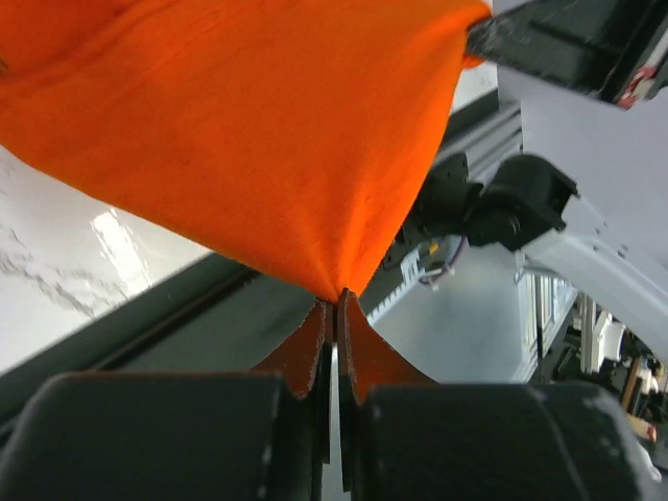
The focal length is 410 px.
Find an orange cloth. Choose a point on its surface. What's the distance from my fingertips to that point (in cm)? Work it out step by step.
Where the fingertips would meet: at (335, 303), depth ≈ 14.9 cm
Orange cloth: at (269, 129), depth ≈ 18.0 cm
Forward = object depth − fingertip depth = 18.0 − 14.9 = 3.1 cm
Right of the fingertips ≈ -2.9 cm
Down from the fingertips ≈ -7.3 cm
Distance = √(forward² + right² + down²) = √(3.1² + (-2.9)² + (-7.3)²) = 8.4 cm
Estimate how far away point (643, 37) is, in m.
0.203
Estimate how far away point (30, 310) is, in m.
0.220
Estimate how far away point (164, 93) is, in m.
0.189
